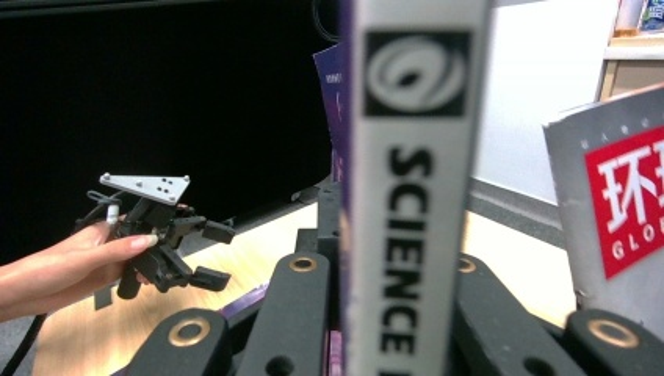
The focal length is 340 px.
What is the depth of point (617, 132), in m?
0.125
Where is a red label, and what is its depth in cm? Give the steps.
Pixel: (624, 165)
Edge pixels: (623, 140), (643, 255)
Apparent size = √((643 - 623)² + (255 - 140)²) = 117 px
Real size ≈ 4.7 cm
Depth = focal length × real size / apparent size = 340 × 4.7 / 117 = 13.7 cm
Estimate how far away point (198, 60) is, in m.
1.250
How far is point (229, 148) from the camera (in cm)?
145.3
